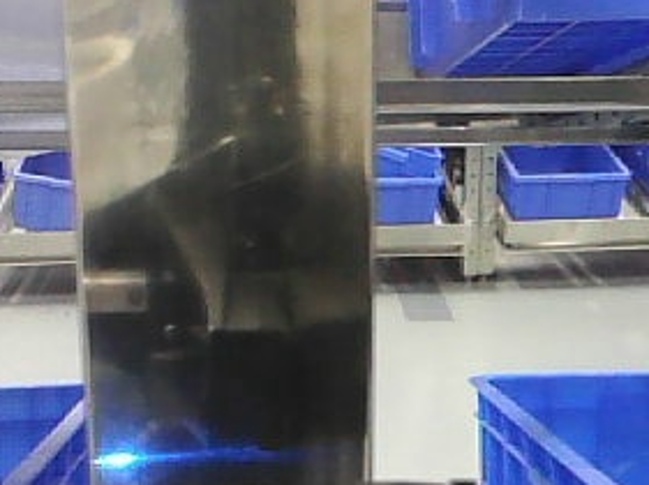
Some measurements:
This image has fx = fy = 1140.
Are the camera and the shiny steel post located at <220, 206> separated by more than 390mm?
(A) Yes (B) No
(B) No
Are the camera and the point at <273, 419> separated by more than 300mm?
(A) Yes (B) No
(B) No
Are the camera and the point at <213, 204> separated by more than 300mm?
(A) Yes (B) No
(B) No
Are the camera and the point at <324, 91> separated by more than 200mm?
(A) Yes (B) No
(B) No
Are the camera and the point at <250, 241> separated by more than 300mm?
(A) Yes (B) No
(B) No
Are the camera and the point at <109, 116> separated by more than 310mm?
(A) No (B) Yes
(A) No
